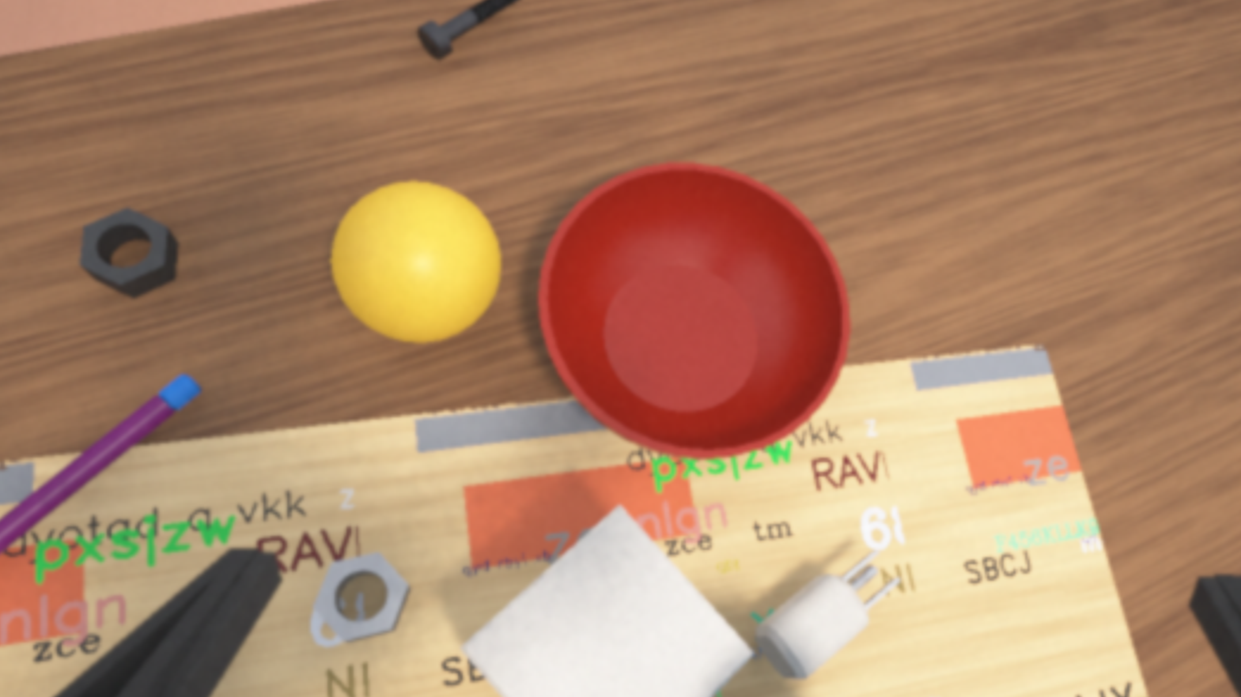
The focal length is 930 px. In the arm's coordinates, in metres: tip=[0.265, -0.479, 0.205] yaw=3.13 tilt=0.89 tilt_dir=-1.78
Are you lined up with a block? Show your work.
Block: pixel (608, 655)
Spot straight below the gripper: (579, 641)
Error right in the picture: about 0.009 m
Error up in the picture: about -0.003 m
Picture right, in the arm's axes = (cos(yaw), sin(yaw)) = (cos(3.13), sin(3.13)) = (-1.000, 0.012)
Picture up, in the arm's axes = (-sin(yaw), cos(yaw)) = (-0.012, -1.000)
Move = error right * picture right + error up * picture up = 0.009 * (-1.000, 0.012) + (-0.003) * (-0.012, -1.000) = (-0.009, 0.003) m
New position = tip + move = (0.265, -0.479) + (-0.009, 0.003) = (0.256, -0.476) m
Length of the move = sqrt((-0.009)^2 + 0.003^2) = 0.009 m
Lined up (within 0.02 m)? 0.009 < 0.02, so yes
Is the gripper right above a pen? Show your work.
Pen: pixel (86, 468)
Spot straight below the gripper: (579, 641)
Error right in the picture: about -0.159 m
Error up in the picture: about 0.050 m
Picture right, in the arm's axes = (cos(yaw), sin(yaw)) = (cos(3.13), sin(3.13)) = (-1.000, 0.012)
Picture up, in the arm's axes = (-sin(yaw), cos(yaw)) = (-0.012, -1.000)
Move = error right * picture right + error up * picture up = -0.159 * (-1.000, 0.012) + 0.050 * (-0.012, -1.000) = (0.158, -0.052) m
New position = tip + move = (0.265, -0.479) + (0.158, -0.052) = (0.423, -0.531) m
Length of the move = sqrt(0.158^2 + (-0.052)^2) = 0.166 m
Lined up (within 0.02 m)? 0.166 >= 0.02, so no
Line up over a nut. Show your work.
Nut: pixel (340, 582)
Spot straight below the gripper: (579, 641)
Error right in the picture: about -0.075 m
Error up in the picture: about 0.018 m
Picture right, in the arm's axes = (cos(yaw), sin(yaw)) = (cos(3.13), sin(3.13)) = (-1.000, 0.012)
Picture up, in the arm's axes = (-sin(yaw), cos(yaw)) = (-0.012, -1.000)
Move = error right * picture right + error up * picture up = -0.075 * (-1.000, 0.012) + 0.018 * (-0.012, -1.000) = (0.075, -0.019) m
New position = tip + move = (0.265, -0.479) + (0.075, -0.019) = (0.340, -0.498) m
Length of the move = sqrt(0.075^2 + (-0.019)^2) = 0.077 m
Lined up already (within 0.02 m)? 0.077 >= 0.02, so no
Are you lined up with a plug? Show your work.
Plug: pixel (819, 619)
Spot straight below the gripper: (579, 641)
Error right in the picture: about 0.086 m
Error up in the picture: about 0.012 m
Picture right, in the arm's axes = (cos(yaw), sin(yaw)) = (cos(3.13), sin(3.13)) = (-1.000, 0.012)
Picture up, in the arm's axes = (-sin(yaw), cos(yaw)) = (-0.012, -1.000)
Move = error right * picture right + error up * picture up = 0.086 * (-1.000, 0.012) + 0.012 * (-0.012, -1.000) = (-0.086, -0.011) m
New position = tip + move = (0.265, -0.479) + (-0.086, -0.011) = (0.179, -0.490) m
Length of the move = sqrt((-0.086)^2 + (-0.011)^2) = 0.087 m
Lined up (within 0.02 m)? 0.087 >= 0.02, so no
